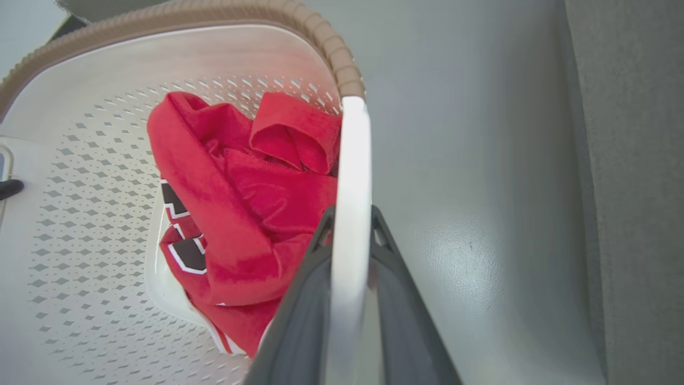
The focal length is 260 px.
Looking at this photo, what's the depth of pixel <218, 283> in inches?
about 5.9 inches
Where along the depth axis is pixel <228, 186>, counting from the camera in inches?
about 6.1 inches
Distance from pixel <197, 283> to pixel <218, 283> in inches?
about 1.1 inches
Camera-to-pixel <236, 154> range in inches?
about 6.6 inches
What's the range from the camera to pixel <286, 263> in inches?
about 5.8 inches
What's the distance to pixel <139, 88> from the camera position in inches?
about 7.3 inches
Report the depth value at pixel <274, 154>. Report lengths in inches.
about 6.6 inches
